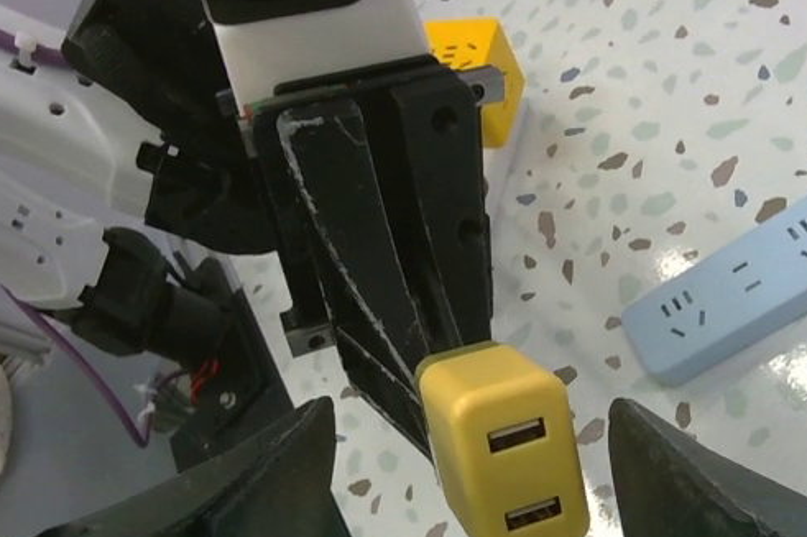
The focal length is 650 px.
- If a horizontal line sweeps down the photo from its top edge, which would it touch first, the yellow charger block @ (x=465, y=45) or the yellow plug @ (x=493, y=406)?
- the yellow charger block
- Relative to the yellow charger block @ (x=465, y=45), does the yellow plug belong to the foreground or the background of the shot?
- the foreground
